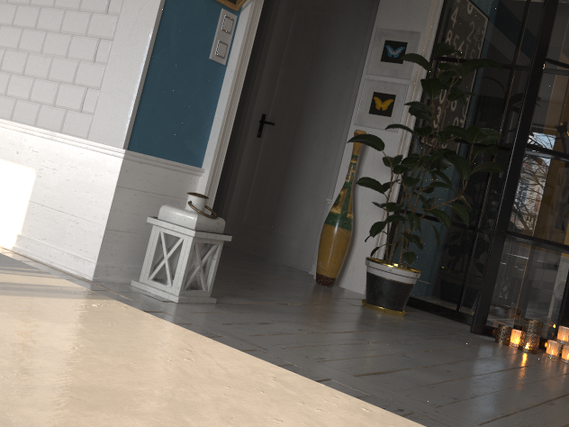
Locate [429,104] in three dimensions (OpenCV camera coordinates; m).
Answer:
(1.05, -0.80, 5.79)

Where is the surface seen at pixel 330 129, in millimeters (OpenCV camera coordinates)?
(377, -685, 6461)

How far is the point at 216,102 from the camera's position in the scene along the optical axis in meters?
3.98

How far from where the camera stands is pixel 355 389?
9.06 feet

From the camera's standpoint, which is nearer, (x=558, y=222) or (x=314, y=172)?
(x=558, y=222)

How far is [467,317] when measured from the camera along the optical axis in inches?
216

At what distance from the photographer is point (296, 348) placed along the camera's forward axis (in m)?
3.21

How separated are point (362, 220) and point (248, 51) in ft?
6.93

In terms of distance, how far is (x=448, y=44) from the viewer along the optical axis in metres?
5.21

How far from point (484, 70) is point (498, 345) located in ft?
6.35

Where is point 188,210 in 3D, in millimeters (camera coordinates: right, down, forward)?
(-439, -16, 3654)

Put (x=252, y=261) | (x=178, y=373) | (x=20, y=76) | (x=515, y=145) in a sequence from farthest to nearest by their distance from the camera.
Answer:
(x=252, y=261), (x=515, y=145), (x=20, y=76), (x=178, y=373)

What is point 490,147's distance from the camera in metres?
5.26

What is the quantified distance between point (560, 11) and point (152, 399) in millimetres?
5162

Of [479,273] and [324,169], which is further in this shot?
[324,169]

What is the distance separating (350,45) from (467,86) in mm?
1194

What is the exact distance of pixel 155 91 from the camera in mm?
3598

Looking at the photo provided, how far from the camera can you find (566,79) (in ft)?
16.5

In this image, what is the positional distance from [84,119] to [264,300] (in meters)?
1.34

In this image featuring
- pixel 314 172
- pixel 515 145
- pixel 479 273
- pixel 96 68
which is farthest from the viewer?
pixel 314 172

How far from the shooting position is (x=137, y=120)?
3.55 metres

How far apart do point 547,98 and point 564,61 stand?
0.85 feet

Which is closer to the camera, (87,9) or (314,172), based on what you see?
(87,9)
